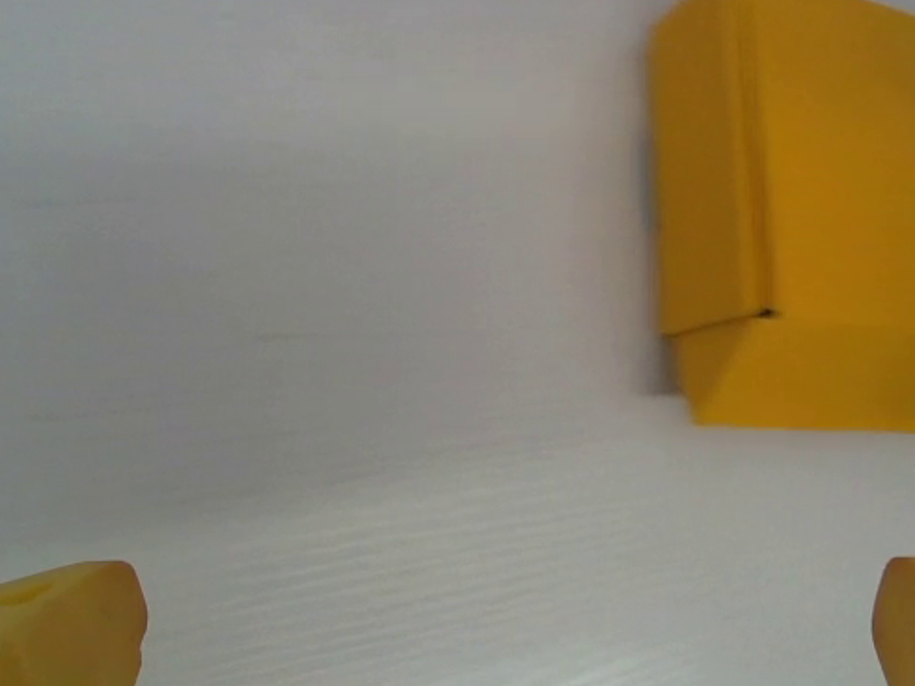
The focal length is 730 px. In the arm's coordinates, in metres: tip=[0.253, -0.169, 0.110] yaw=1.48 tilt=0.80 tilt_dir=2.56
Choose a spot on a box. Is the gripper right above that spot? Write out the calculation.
Box: at (869, 228)
Spot straight below the gripper: (325, 553)
Error right in the image ~ 0.121 m
Error up in the image ~ 0.080 m
Image right, in the arm's axes = (cos(yaw), sin(yaw)) = (cos(1.48), sin(1.48)) = (0.091, 0.996)
Image up, in the arm's axes = (-sin(yaw), cos(yaw)) = (-0.996, 0.091)
Move = error right * image right + error up * image up = 0.121 * (0.091, 0.996) + 0.080 * (-0.996, 0.091) = (-0.069, 0.128) m
New position = tip + move = (0.253, -0.169) + (-0.069, 0.128) = (0.184, -0.041) m
Distance to move = sqrt((-0.069)**2 + 0.128**2) = 0.145 m
Lined up (within 0.02 m)? 0.145 >= 0.02, so no
